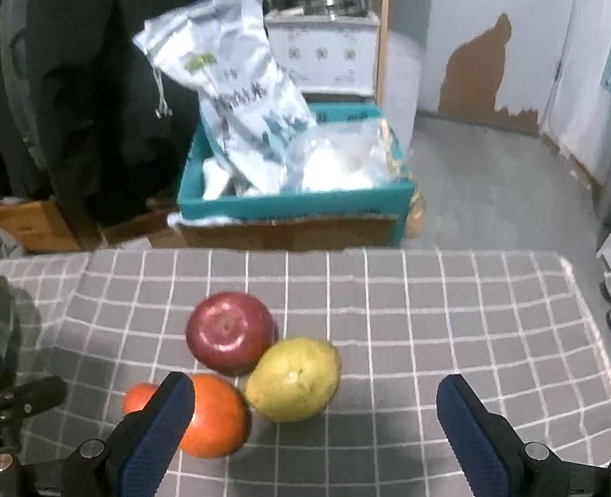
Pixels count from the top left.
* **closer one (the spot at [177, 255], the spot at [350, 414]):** spot at [350, 414]
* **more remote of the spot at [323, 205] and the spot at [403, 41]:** spot at [403, 41]
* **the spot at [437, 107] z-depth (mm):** 1465
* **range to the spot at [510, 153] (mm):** 1299
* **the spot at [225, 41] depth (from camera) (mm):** 484
